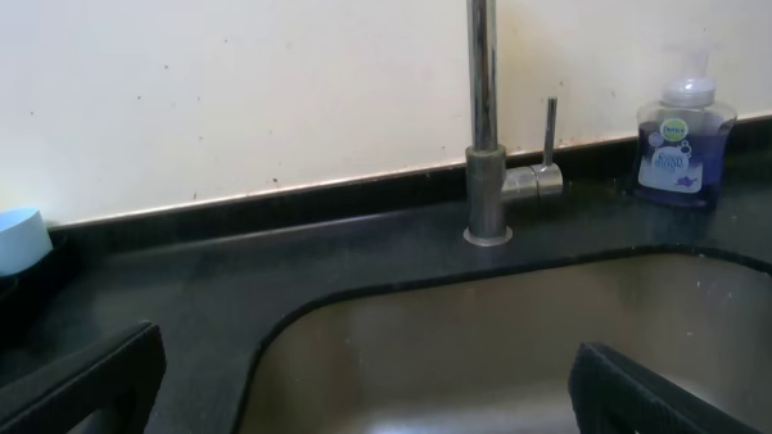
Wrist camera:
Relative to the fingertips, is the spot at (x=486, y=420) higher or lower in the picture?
Lower.
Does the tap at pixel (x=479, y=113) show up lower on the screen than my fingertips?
No.
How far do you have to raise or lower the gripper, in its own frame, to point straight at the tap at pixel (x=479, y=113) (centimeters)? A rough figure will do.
Down by 3cm.
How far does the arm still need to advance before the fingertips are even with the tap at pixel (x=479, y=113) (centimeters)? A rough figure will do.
31cm.
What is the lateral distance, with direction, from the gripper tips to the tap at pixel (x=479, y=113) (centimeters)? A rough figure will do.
Right by 10cm.
